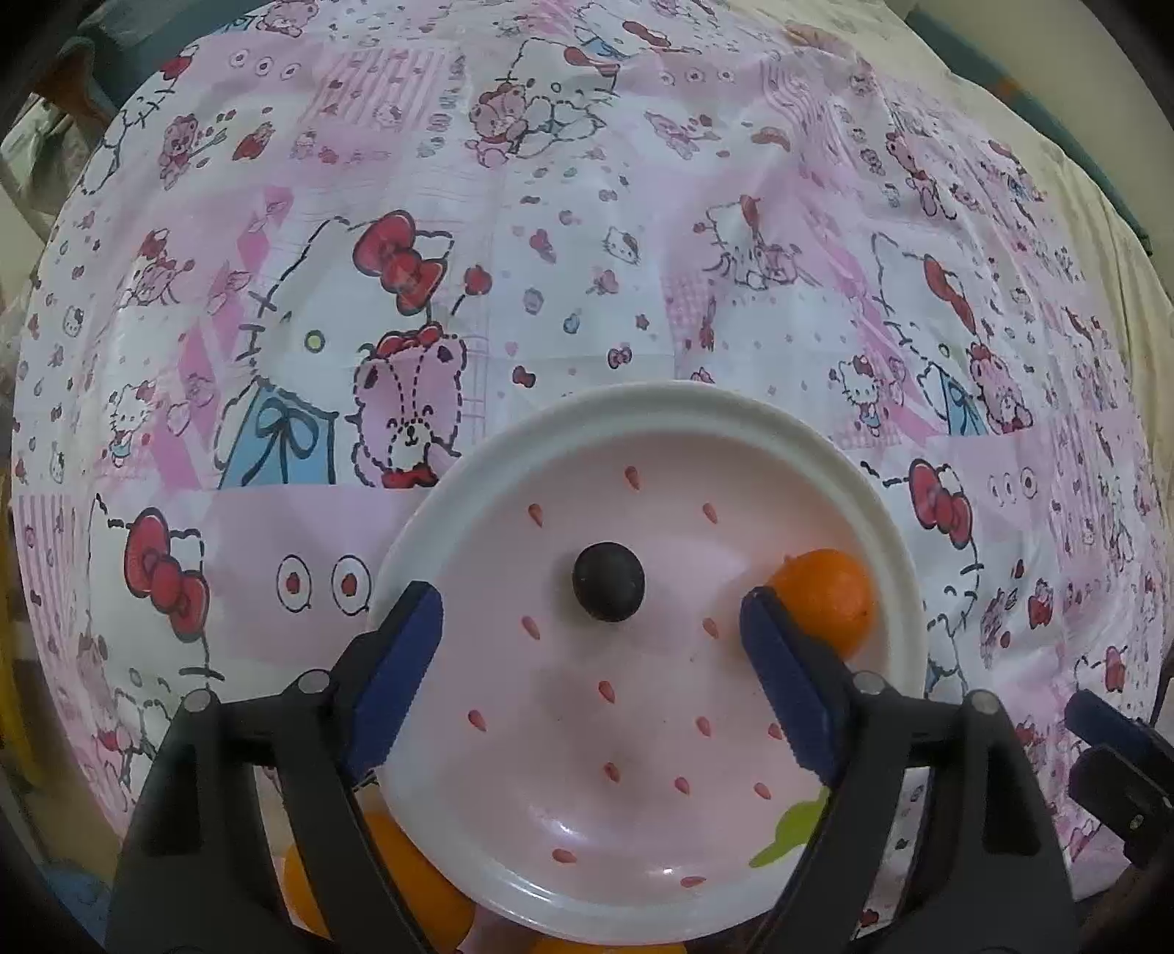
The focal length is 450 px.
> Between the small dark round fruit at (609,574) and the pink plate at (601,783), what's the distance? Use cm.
Estimated: 7.6 centimeters.
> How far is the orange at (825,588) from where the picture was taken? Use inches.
4.9 inches.
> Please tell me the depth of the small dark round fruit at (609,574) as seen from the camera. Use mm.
The camera is 137 millimeters from the small dark round fruit at (609,574).
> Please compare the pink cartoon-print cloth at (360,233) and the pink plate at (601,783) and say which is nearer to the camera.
It's the pink plate.
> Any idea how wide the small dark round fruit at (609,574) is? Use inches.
Maybe 0.9 inches.
